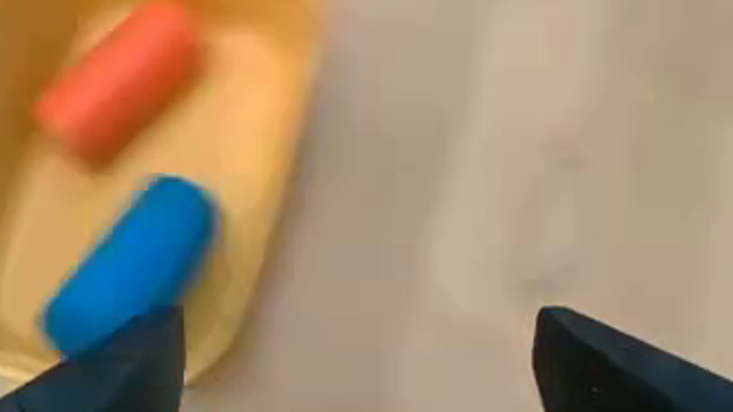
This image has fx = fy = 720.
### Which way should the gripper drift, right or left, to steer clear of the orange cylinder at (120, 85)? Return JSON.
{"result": "right"}

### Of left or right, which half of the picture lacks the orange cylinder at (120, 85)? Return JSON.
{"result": "right"}

